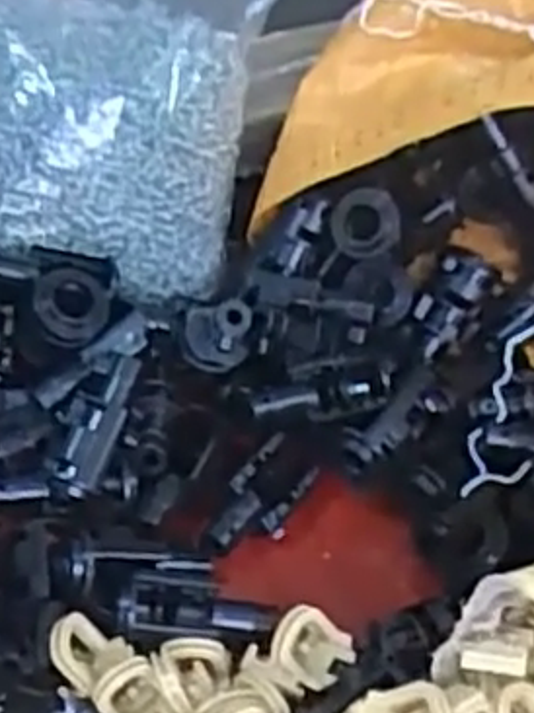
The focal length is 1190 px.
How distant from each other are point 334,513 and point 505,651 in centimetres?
10.2

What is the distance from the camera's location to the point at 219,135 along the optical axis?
0.479 metres

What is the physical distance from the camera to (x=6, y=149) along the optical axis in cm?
44.8

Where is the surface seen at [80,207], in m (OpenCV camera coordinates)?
(-0.072, -0.057, 0.455)

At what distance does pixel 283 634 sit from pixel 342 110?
220 mm

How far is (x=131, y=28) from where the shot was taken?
469 millimetres

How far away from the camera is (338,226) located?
473 millimetres

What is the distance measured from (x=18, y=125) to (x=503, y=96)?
0.582 ft

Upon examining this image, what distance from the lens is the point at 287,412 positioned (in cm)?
43.1

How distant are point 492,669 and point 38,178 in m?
0.241

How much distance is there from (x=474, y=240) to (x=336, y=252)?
2.89 inches

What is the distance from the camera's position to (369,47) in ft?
1.635

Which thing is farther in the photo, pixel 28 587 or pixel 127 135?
pixel 127 135

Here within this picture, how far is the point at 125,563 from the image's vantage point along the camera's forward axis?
389 millimetres

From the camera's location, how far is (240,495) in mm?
425

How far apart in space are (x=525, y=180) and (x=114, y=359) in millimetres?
189

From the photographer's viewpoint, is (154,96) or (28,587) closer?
(28,587)

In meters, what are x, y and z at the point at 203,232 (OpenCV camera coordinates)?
(-0.026, -0.051, 0.491)

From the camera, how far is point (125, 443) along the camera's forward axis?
16.64 inches

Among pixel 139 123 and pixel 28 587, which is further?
pixel 139 123

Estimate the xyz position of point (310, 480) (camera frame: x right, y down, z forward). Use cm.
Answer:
(1.6, 4.6, 44.5)
